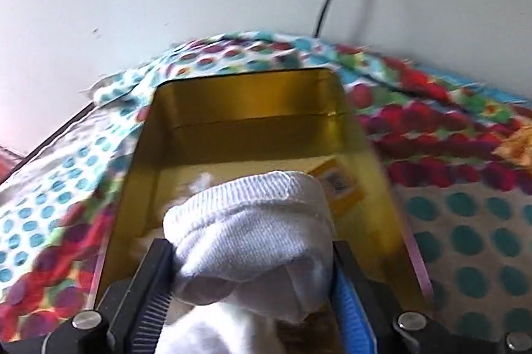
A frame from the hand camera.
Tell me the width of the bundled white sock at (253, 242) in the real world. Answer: 4.7 cm.
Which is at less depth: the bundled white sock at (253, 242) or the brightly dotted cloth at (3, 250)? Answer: The bundled white sock.
